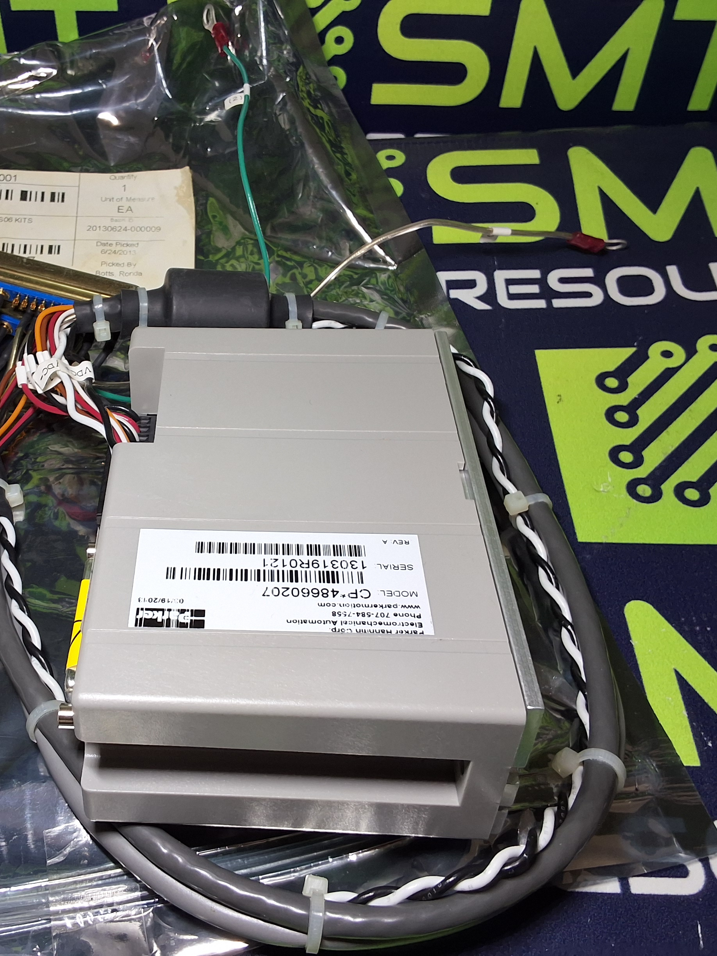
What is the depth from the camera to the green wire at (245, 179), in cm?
38.3
